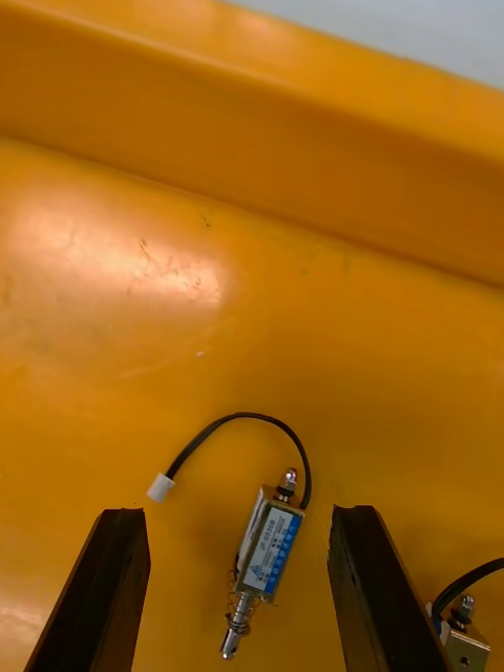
Which is the more distant of the thin black lead at pixel (244, 416) and the surface at (214, 145)? Answer: the thin black lead at pixel (244, 416)
Which is the more distant of the surface at (330, 198) and the surface at (109, 428)? Answer: the surface at (109, 428)
Which is the more distant of the surface at (276, 340) and the surface at (413, 139)? Answer: the surface at (276, 340)
